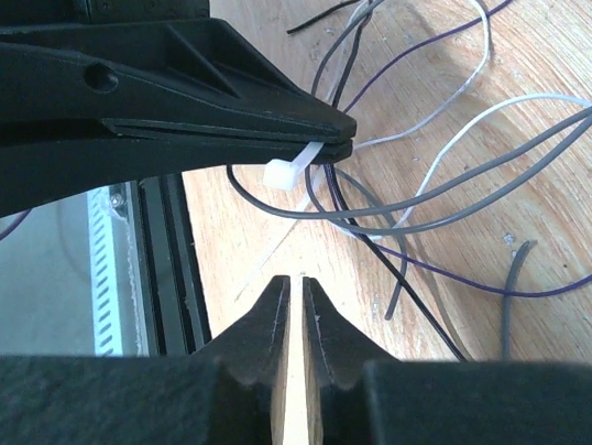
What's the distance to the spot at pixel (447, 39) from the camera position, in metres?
0.23 metres
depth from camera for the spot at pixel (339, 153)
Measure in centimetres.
15 centimetres
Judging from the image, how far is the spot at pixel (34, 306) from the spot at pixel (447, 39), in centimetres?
46 centimetres
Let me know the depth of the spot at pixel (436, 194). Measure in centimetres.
19 centimetres
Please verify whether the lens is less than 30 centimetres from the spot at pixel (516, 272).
Yes
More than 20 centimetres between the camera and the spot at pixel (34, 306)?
Yes
